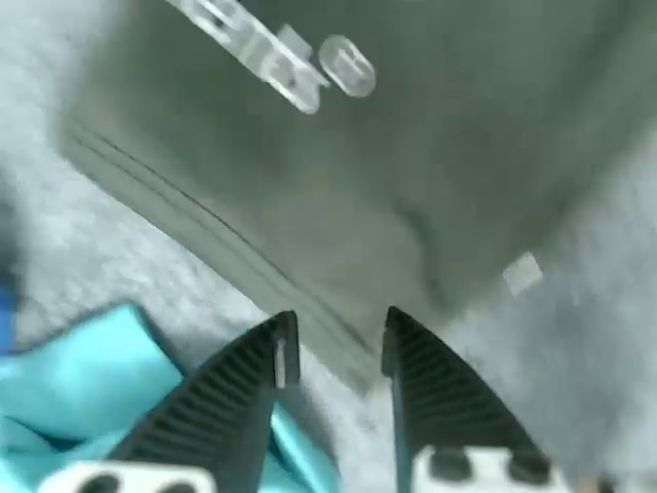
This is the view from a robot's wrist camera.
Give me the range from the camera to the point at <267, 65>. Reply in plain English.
0.163 m.

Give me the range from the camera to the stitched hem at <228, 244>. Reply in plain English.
0.187 m.

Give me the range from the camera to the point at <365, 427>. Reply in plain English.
0.214 m.

